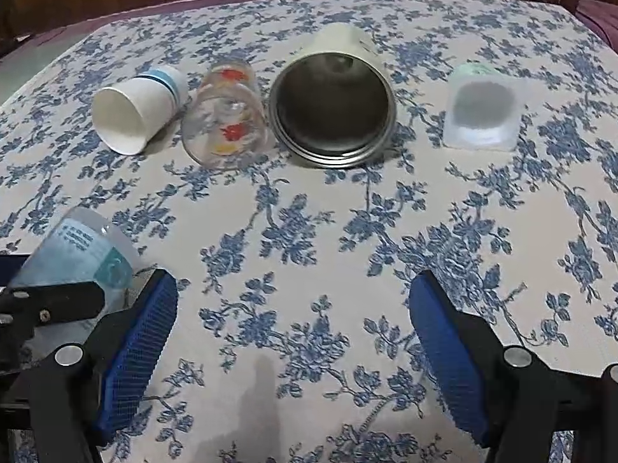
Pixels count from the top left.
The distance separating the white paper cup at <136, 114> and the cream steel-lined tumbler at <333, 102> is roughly 17.3cm.
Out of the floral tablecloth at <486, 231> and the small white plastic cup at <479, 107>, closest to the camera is the floral tablecloth.
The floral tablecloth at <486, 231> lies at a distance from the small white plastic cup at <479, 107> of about 10.2cm.
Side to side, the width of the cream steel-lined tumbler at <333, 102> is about 9.1cm.
